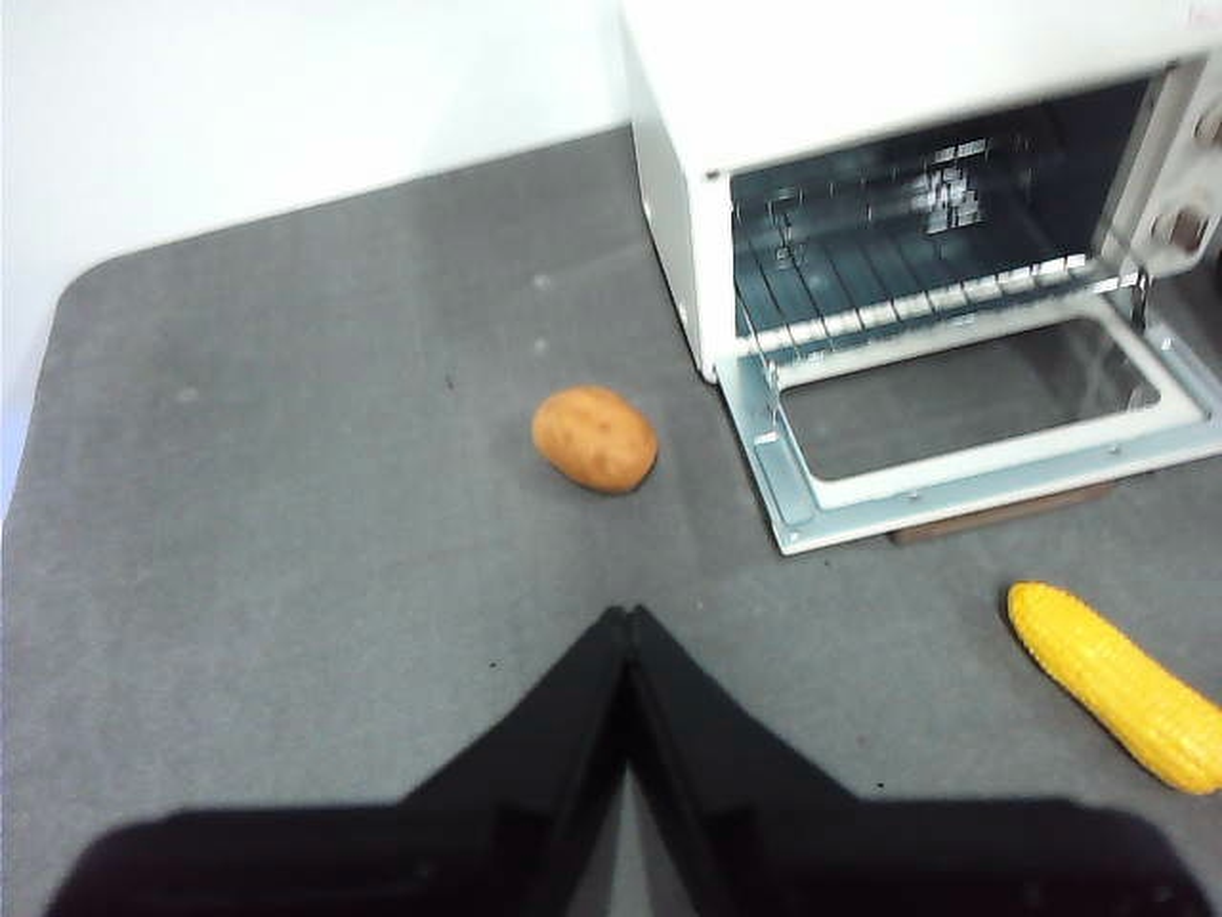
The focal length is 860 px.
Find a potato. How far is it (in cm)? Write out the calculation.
Position in the image: (594, 436)
Edge pixels: (546, 398), (645, 477)
Size in pixels = sqrt((645 - 546)^2 + (477 - 398)^2) = 127 px
Actual size ≈ 8.7 cm
Distance = focal length * actual size / size in pixels = 860 * 8.7 / 127 = 58.9 cm
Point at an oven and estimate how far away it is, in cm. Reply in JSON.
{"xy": [917, 251], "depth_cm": 64.9}
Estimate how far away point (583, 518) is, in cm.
58.9
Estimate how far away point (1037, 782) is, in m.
0.454
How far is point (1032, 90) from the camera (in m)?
0.468
